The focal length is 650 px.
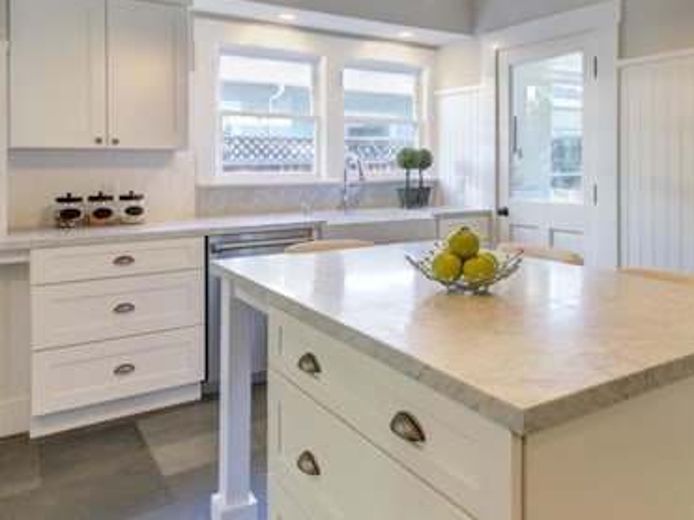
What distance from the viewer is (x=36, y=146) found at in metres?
3.45

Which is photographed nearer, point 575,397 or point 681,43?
point 575,397

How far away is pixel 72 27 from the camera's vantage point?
3.47m

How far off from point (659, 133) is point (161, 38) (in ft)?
8.96

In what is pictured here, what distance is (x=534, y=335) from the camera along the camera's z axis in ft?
4.07

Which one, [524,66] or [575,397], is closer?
[575,397]

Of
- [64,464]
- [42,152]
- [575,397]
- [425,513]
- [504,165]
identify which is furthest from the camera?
[504,165]

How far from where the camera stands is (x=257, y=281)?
6.07ft

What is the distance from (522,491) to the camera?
2.99ft

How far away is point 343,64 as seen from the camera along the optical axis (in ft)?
15.5

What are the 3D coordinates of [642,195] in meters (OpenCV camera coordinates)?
(1.63, -0.35, 3.47)

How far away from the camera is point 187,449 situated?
3.06 metres

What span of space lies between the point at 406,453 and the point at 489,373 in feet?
0.86

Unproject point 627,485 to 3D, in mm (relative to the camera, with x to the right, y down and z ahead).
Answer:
(467, 375, 1043)

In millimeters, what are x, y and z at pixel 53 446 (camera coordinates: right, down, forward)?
(-1359, 871, 3169)

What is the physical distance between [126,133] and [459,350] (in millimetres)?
2985

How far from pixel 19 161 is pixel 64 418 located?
1.38 meters

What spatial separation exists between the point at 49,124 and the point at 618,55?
3034 mm

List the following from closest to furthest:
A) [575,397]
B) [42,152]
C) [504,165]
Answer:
[575,397] → [42,152] → [504,165]

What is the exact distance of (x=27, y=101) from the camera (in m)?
3.40

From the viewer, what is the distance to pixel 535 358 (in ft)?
3.58

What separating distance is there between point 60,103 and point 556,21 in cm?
283

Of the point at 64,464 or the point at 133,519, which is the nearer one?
the point at 133,519
